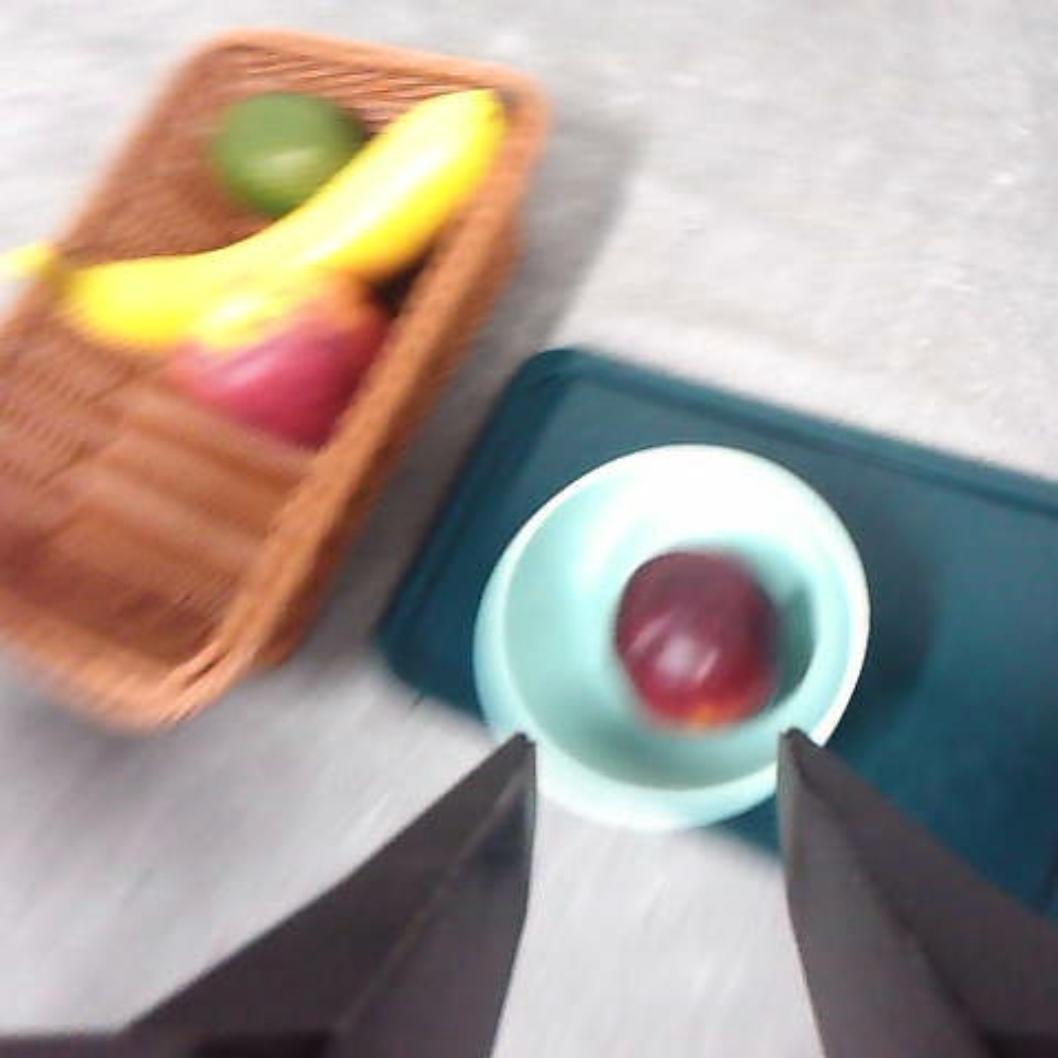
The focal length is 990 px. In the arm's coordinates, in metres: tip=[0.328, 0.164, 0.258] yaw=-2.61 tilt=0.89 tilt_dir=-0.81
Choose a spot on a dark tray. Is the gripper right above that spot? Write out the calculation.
Dark tray: at (1034, 640)
Spot straight below the gripper: (841, 947)
Error right in the image ≈ 0.074 m
Error up in the image ≈ 0.094 m
Image right, in the arm's axes = (cos(yaw), sin(yaw)) = (cos(-2.61), sin(-2.61)) = (-0.862, -0.507)
Image up, in the arm's axes = (-sin(yaw), cos(yaw)) = (0.507, -0.862)
Move = error right · image right + error up · image up = 0.074 · (-0.862, -0.507) + 0.094 · (0.507, -0.862) = (-0.016, -0.119) m
Target = tip + move = (0.328, 0.164) + (-0.016, -0.119) = (0.312, 0.045) m
Length of the move = √((-0.016)² + (-0.119)²) = 0.120 m
Lined up (within 0.02 m)? 0.120 ≥ 0.02, so no
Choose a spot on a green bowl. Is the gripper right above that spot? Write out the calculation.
Green bowl: at (569, 752)
Spot straight below the gripper: (841, 947)
Error right in the image ≈ -0.074 m
Error up in the image ≈ 0.053 m
Image right, in the arm's axes = (cos(yaw), sin(yaw)) = (cos(-2.61), sin(-2.61)) = (-0.862, -0.507)
Image up, in the arm's axes = (-sin(yaw), cos(yaw)) = (0.507, -0.862)
Move = error right · image right + error up · image up = -0.074 · (-0.862, -0.507) + 0.053 · (0.507, -0.862) = (0.091, -0.008) m
Target = tip + move = (0.328, 0.164) + (0.091, -0.008) = (0.419, 0.156) m
Length of the move = √(0.091² + (-0.008)²) = 0.091 m
Lined up (within 0.02 m)? 0.091 ≥ 0.02, so no
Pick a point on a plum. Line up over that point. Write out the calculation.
Plum: at (695, 640)
Spot straight below the gripper: (841, 947)
Error right in the image ≈ -0.030 m
Error up in the image ≈ 0.081 m
Image right, in the arm's axes = (cos(yaw), sin(yaw)) = (cos(-2.61), sin(-2.61)) = (-0.862, -0.507)
Image up, in the arm's axes = (-sin(yaw), cos(yaw)) = (0.507, -0.862)
Move = error right · image right + error up · image up = -0.030 · (-0.862, -0.507) + 0.081 · (0.507, -0.862) = (0.067, -0.055) m
Target = tip + move = (0.328, 0.164) + (0.067, -0.055) = (0.395, 0.109) m
Length of the move = √(0.067² + (-0.055)²) = 0.087 m
Already lined up (within 0.02 m)? 0.087 ≥ 0.02, so no
